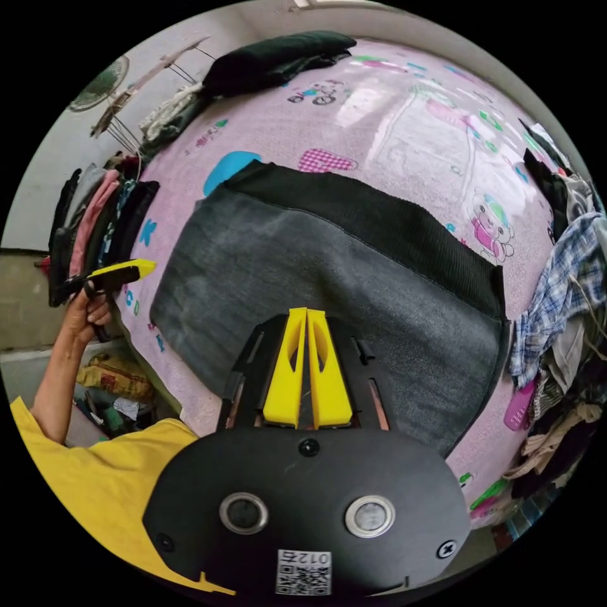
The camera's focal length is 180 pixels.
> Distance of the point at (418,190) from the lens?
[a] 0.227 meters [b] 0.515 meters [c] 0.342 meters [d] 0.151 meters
[a]
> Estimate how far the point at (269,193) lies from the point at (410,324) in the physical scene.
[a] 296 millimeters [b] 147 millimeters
[a]
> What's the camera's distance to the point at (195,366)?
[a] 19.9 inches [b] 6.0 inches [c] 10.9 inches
[c]
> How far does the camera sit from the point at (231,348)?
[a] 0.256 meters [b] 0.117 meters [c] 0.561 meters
[a]
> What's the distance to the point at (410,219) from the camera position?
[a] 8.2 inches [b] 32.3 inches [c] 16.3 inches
[a]
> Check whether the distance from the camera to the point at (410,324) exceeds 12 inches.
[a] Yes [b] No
[b]
